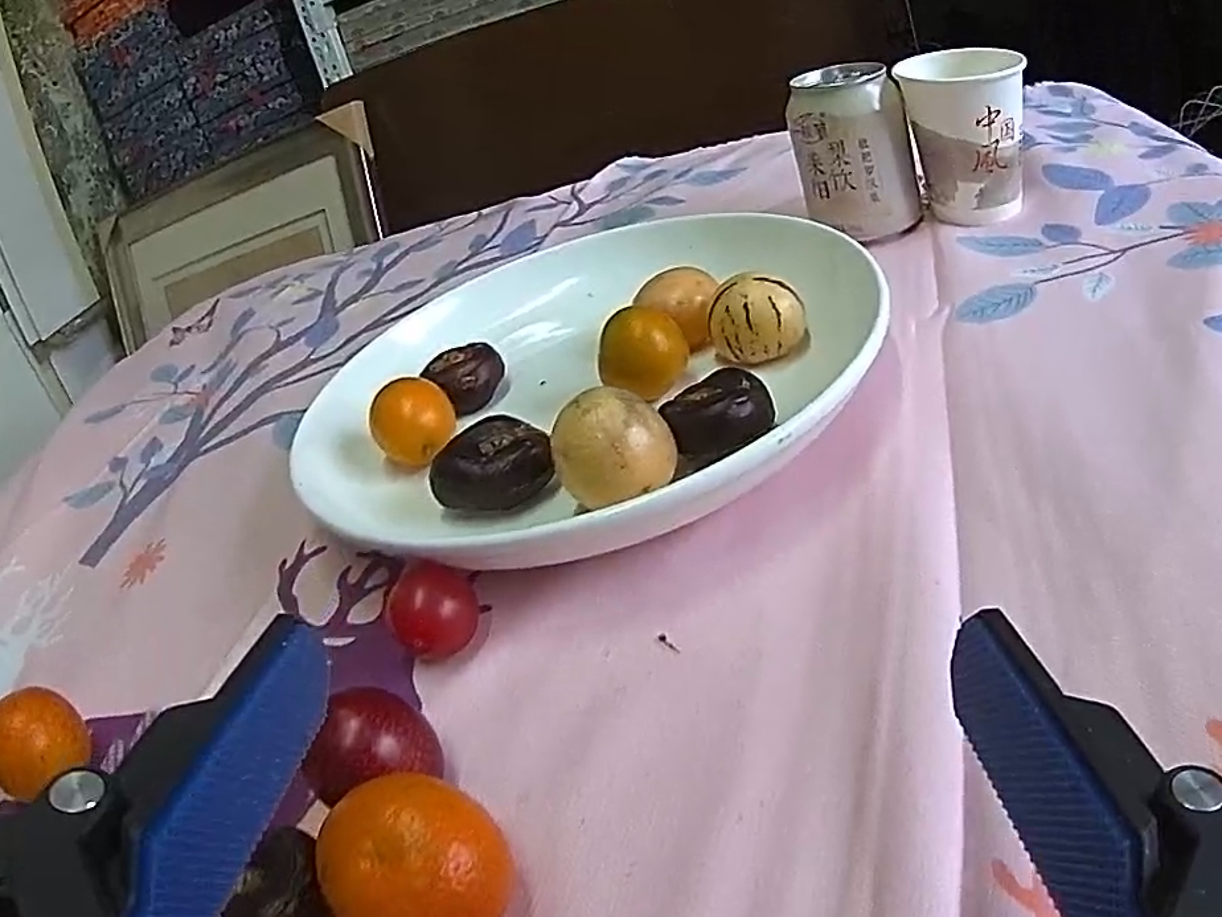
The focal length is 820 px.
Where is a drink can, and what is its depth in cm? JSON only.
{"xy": [847, 123], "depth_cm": 39.1}
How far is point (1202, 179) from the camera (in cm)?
34.5
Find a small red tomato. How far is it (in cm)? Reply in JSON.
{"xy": [435, 613], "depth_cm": 23.7}
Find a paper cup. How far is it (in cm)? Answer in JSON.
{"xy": [956, 93], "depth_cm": 35.9}
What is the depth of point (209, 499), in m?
0.379
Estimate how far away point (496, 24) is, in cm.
114.9
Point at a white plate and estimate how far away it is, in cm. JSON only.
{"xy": [538, 308], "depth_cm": 43.6}
